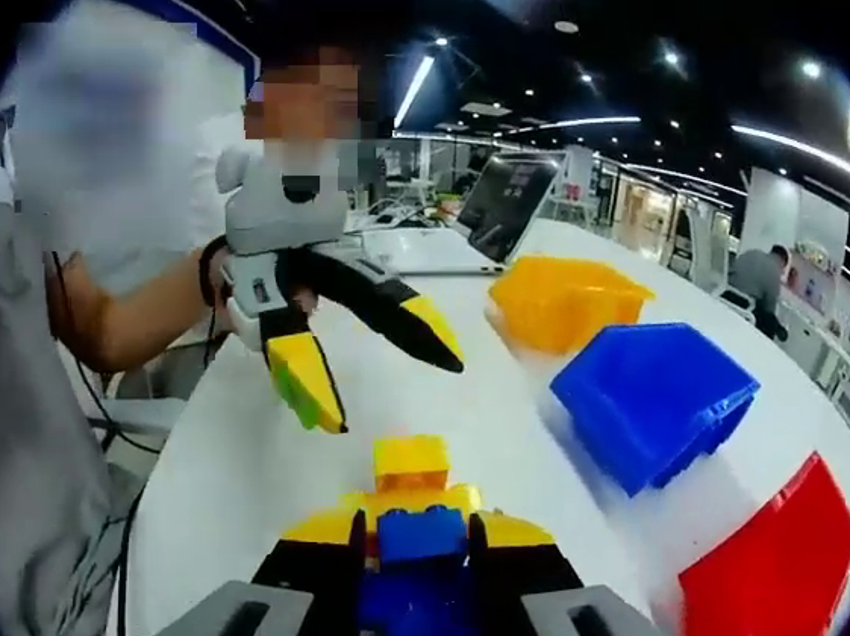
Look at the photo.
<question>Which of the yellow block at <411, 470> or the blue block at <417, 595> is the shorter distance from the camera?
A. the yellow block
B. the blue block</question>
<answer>B</answer>
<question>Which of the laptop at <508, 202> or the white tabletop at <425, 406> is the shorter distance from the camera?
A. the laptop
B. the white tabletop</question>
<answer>B</answer>
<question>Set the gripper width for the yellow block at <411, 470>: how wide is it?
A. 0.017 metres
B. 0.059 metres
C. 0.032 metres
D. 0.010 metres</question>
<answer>C</answer>
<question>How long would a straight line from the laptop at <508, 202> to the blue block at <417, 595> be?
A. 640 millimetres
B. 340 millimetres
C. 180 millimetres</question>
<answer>A</answer>
